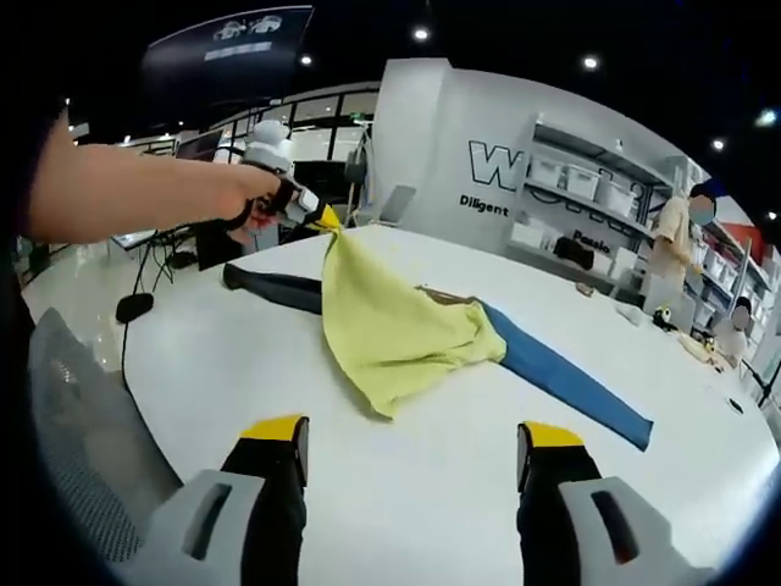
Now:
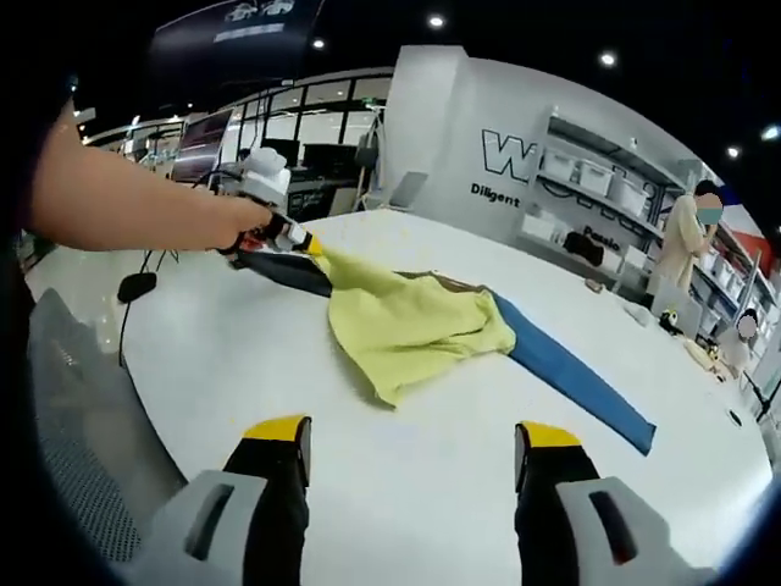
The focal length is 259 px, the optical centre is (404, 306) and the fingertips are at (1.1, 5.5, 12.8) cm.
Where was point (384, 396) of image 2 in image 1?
[380, 408]
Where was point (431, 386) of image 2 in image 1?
[425, 397]
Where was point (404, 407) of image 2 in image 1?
[400, 418]
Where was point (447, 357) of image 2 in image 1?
[439, 368]
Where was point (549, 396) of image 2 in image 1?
[542, 400]
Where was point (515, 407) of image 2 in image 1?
[507, 414]
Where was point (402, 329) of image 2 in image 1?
[395, 343]
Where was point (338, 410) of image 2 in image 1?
[335, 423]
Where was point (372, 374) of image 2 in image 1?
[367, 388]
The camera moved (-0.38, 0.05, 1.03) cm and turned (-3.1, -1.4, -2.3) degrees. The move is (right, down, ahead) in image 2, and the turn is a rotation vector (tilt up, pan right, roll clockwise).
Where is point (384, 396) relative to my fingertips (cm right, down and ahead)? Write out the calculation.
In image 1: (380, 408)
Lens distortion: small
Corrected for the turn = (380, 408) rotated by (3.1, 1.4, 2.3) degrees = (383, 391)
Parallax in y = 391 − 396 = -5 px, too small to triangulate
Depth ≈ 25.0 cm
Right of the camera ≈ -2.0 cm
Down from the camera ≈ 9.1 cm
From the fingertips = (right, down, depth) − fingertips = (-2.0, 9.1, 25.0) − (1.1, 5.5, 12.8) = (-3.1, 3.6, 12.2) cm
Between the fingers? no
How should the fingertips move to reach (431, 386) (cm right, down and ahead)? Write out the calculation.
In image 1: (425, 397)
Lens distortion: small
Corrected for the turn = (425, 397) rotated by (3.1, 1.4, 2.3) degrees = (428, 383)
Parallax in x = 428 − 431 = -3 px, too small to triangulate
Depth ≈ 28.7 cm
Right of the camera ≈ 3.1 cm
Down from the camera ≈ 9.2 cm
From the fingertips = (right, down, depth) − fingertips = (3.1, 9.2, 28.7) − (1.1, 5.5, 12.8) = (2.0, 3.7, 15.9) cm
Between the fingers? no
